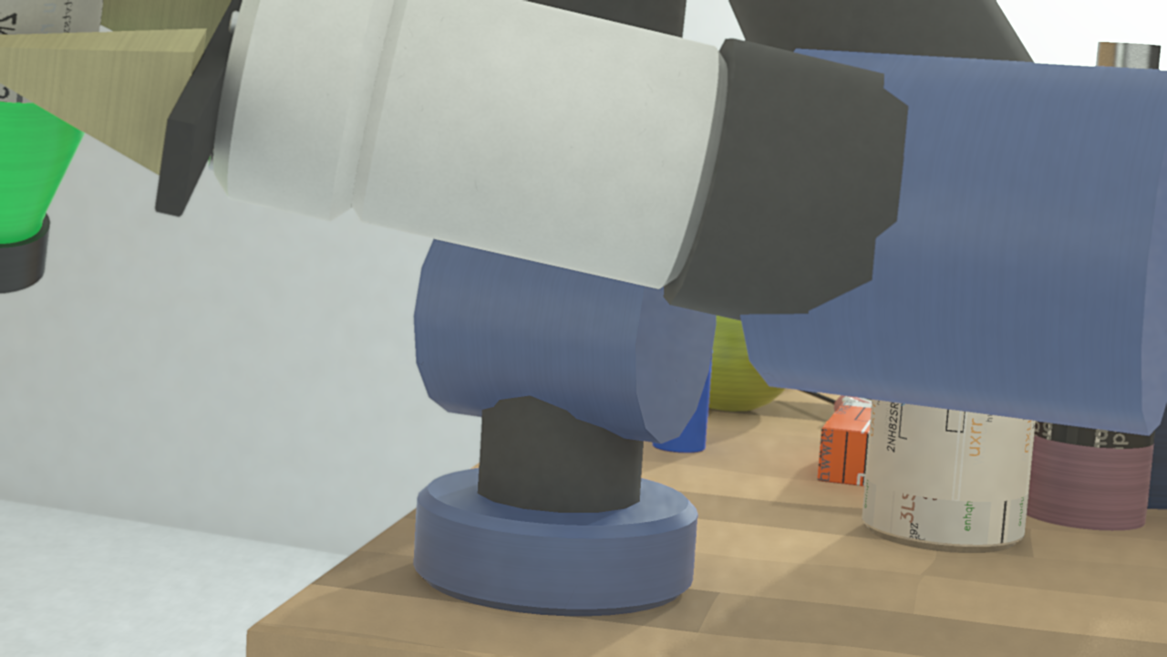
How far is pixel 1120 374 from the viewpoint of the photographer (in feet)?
1.39

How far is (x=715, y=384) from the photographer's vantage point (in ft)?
3.77

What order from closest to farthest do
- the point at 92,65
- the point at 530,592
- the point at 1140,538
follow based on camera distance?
the point at 92,65
the point at 530,592
the point at 1140,538

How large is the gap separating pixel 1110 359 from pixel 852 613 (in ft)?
1.13

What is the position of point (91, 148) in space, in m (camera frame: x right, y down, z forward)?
(-1.034, -0.378, 4.051)

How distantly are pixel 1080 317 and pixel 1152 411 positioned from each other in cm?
4.3

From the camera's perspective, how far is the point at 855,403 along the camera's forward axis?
3.498 feet

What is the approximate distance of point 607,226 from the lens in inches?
17.21

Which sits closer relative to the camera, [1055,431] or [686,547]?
[686,547]

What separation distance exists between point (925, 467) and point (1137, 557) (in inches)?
4.30

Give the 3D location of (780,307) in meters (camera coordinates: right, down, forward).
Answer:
(0.046, -0.005, 0.447)

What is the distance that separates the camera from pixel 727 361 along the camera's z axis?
1.14 metres

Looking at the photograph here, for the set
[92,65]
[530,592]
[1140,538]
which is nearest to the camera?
[92,65]

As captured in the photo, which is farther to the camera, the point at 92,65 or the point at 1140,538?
the point at 1140,538

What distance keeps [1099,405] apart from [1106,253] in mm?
39

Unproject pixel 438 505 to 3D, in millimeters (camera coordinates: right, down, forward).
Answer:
(-56, 68, 743)

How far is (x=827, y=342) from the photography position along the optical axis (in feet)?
1.48

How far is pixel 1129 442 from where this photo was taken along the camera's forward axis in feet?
3.01

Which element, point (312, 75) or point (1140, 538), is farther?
point (1140, 538)

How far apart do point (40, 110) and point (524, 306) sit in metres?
0.30

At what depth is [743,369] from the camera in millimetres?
1143

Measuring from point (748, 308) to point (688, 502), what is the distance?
32.8cm

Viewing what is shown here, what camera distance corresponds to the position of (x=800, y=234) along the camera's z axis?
434 mm
